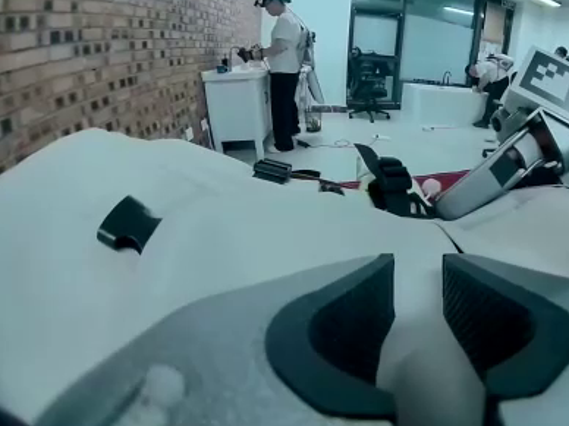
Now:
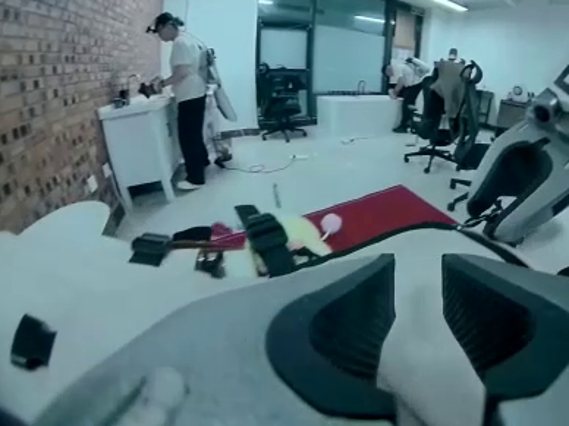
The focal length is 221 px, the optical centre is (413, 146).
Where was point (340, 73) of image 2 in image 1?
[427, 63]
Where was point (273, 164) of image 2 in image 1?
[357, 141]
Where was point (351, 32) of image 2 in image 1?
[440, 23]
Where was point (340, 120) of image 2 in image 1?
[423, 108]
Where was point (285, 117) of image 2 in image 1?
[372, 100]
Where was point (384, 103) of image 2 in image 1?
[467, 95]
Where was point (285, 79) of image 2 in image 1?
[373, 65]
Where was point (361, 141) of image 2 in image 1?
[441, 130]
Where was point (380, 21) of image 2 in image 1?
[469, 13]
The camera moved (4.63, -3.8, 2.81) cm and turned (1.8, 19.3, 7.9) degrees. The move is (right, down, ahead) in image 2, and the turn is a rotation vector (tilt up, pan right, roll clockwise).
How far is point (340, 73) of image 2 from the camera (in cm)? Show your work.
Match in image 1: (427, 63)
Lens distortion: small
With the camera's turn undone = (427, 63) rotated by (-1.8, -19.3, -7.9) degrees = (340, 71)
Parallax in y = 71 - 73 = -2 px, too small to triangulate
Estimated depth ~ 397.6 cm
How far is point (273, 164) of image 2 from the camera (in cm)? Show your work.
Match in image 1: (357, 141)
Lens distortion: too large to triangulate
Estimated depth ~ 217.0 cm
